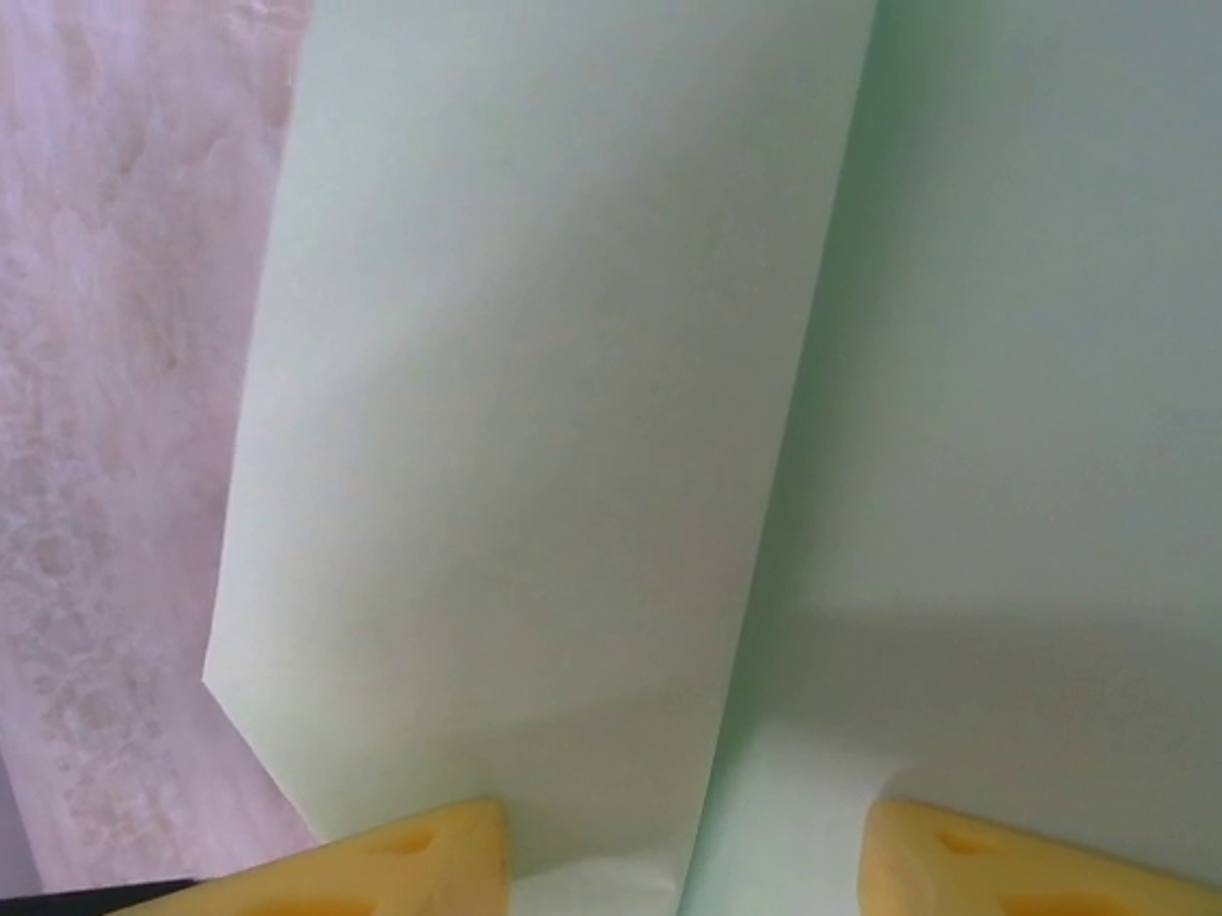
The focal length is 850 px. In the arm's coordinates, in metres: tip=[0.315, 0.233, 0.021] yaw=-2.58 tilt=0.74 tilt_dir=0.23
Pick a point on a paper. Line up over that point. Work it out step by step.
Paper: pixel (553, 212)
Spot straight below the gripper: (754, 797)
Gap right in the image: about -0.018 m
Gap up in the image: about 0.067 m
Image right, in the arm's axes = (cos(yaw), sin(yaw)) = (cos(-2.58), sin(-2.58)) = (-0.846, -0.533)
Image up, in the arm's axes = (-sin(yaw), cos(yaw)) = (0.533, -0.846)
Move = gap right * image right + gap up * image up = -0.018 * (-0.846, -0.533) + 0.067 * (0.533, -0.846) = (0.051, -0.047) m
Target = tip + move = (0.315, 0.233) + (0.051, -0.047) = (0.366, 0.186) m
Length of the move = sqrt(0.051^2 + (-0.047)^2) = 0.069 m
Lined up already (within 0.02 m)? 0.069 >= 0.02, so no
